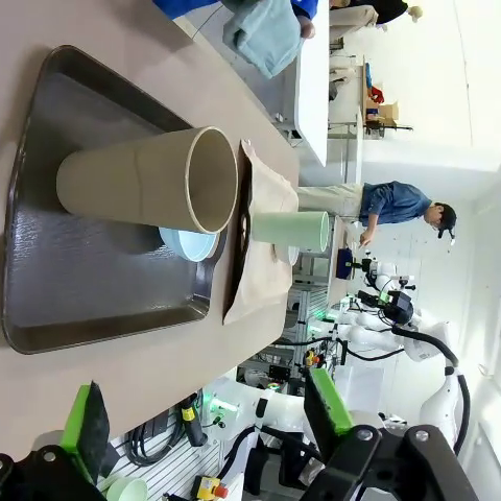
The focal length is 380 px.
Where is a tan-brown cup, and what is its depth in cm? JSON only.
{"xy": [140, 183], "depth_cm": 27.7}
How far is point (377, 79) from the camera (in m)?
4.114
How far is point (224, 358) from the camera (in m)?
0.786
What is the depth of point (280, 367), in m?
2.489
